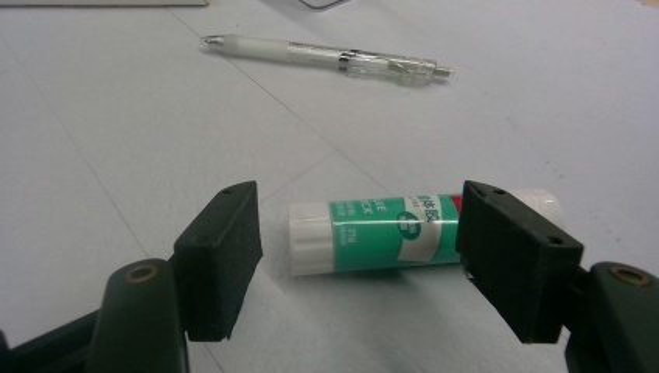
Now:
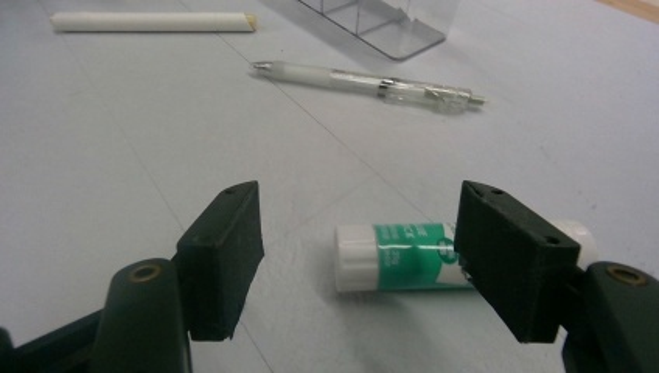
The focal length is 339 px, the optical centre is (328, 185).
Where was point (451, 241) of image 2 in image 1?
[412, 215]
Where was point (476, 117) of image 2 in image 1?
[441, 89]
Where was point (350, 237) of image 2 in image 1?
[302, 215]
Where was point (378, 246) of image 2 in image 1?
[333, 223]
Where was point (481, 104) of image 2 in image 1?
[446, 76]
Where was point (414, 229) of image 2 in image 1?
[372, 204]
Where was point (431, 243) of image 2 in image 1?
[390, 218]
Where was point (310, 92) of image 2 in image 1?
[266, 67]
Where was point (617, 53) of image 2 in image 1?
[582, 23]
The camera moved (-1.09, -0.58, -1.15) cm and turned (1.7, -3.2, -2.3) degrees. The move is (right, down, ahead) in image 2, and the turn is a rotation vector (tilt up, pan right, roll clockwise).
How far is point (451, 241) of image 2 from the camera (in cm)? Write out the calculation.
Match in image 1: (412, 215)
Lens distortion: small
Corrected for the turn = (412, 215) rotated by (-1.7, 3.2, 2.3) degrees = (431, 230)
Shift in x = 431 − 451 = -20 px
Pixels from centre = 431 − 328 = 103 px
Depth = (focal length × move right − pixels from centre × move ahead) / shift = (339 × (-1.09) − 103 × (-1.15)) / (-20) = (-369.51 − (-118.45)) / (-20) = -251.06 / (-20) = 12.6 cm
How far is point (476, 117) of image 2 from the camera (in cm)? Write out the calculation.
Match in image 1: (441, 89)
Lens distortion: small
Corrected for the turn = (441, 89) rotated by (-1.7, 3.2, 2.3) degrees = (465, 103)
Shift in y = 103 − 117 = -14 px
Pixels from centre = 103 − 185 = -82 px
Depth = (focal length × move down − pixels from centre × move ahead) / shift = (339 × (-0.58) − (-82) × (-1.15)) / (-14) = (-196.62 − 94.3) / (-14) = -290.92 / (-14) = 20.8 cm
